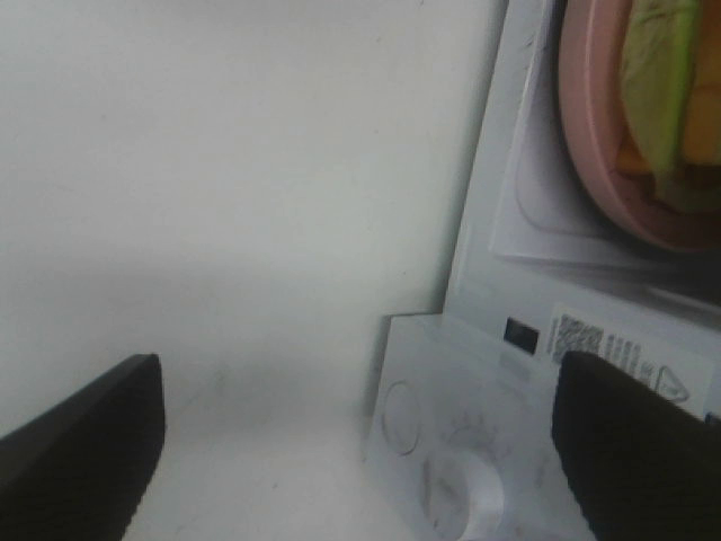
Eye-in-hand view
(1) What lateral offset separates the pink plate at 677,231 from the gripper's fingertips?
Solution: Right by 181 mm
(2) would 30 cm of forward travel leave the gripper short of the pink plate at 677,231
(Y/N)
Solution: N
